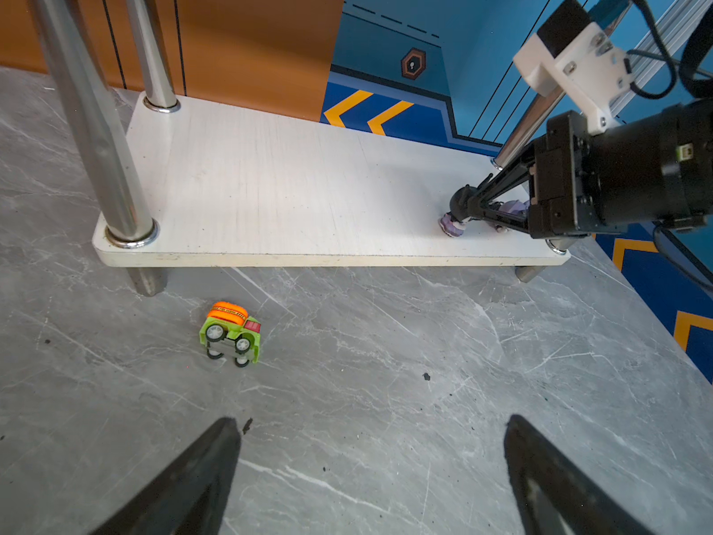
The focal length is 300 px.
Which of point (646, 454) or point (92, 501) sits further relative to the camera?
point (646, 454)

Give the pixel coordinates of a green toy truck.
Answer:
(231, 333)

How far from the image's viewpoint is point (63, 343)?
23.0cm

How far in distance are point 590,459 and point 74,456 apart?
1.439 ft

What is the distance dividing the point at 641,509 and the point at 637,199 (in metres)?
0.317

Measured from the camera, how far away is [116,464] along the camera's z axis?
0.662 feet

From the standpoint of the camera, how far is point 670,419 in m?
0.367

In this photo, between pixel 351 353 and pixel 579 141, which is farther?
pixel 351 353

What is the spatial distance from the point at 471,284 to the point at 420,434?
0.651 ft

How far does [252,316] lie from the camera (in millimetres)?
282

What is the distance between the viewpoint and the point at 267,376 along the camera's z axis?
0.257 metres

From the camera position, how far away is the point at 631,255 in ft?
1.935

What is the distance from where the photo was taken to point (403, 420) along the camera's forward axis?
10.57 inches

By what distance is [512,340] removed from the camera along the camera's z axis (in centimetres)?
36.1

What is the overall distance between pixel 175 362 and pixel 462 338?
28.0 cm

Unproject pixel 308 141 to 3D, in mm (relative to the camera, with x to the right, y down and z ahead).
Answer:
(-55, -137, 349)

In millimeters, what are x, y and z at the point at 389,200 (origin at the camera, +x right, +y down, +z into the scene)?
(38, -70, 333)

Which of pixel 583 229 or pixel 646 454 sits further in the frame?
pixel 646 454
